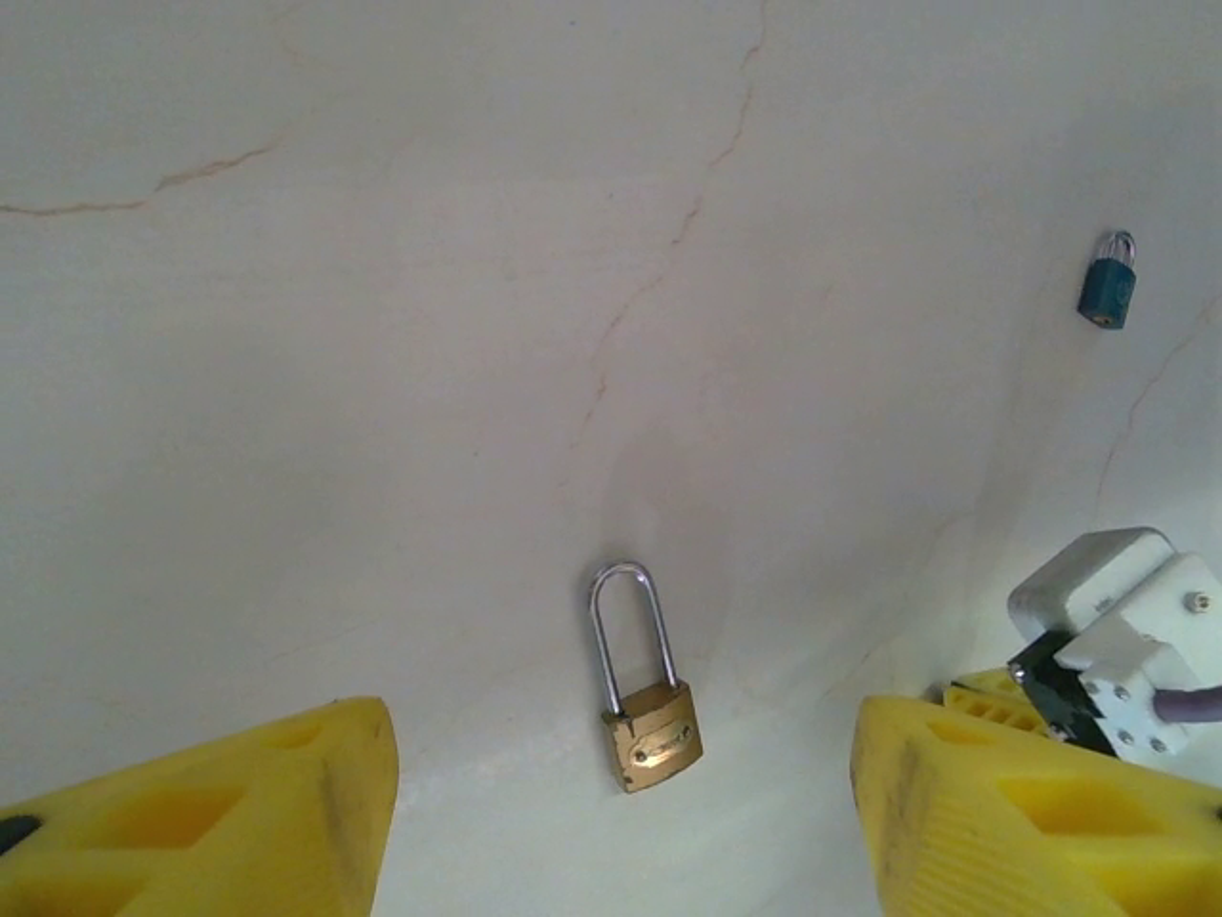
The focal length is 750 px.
- Tell me the actual length of the green padlock seen at (x=1106, y=283). Give it in inches.
= 1.8
- gripper aperture needed for the green padlock seen at (x=1106, y=283)? Give it in inches.
= 0.9
- Is the green padlock seen at (x=1106, y=283) nearer to the camera than the table seen at (x=287, y=383), or the other way round?
= table
